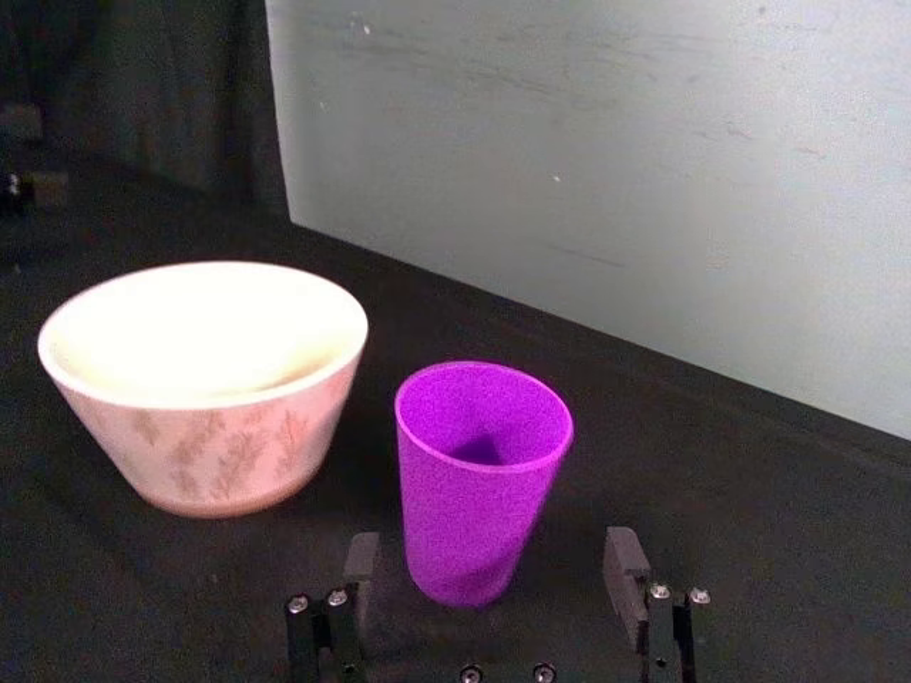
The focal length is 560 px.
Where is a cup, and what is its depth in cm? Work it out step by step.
Position in the image: (486, 433)
Edge pixels: (480, 361), (495, 598)
Apparent size = sqrt((495 - 480)^2 + (598 - 361)^2) = 237 px
True size ≈ 9.5 cm
Depth = focal length * true size / apparent size = 560 * 9.5 / 237 = 22.4 cm
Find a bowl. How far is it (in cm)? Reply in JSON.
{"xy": [207, 373], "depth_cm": 30.8}
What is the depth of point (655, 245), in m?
0.69
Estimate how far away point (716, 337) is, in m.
0.69
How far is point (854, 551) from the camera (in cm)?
27.3
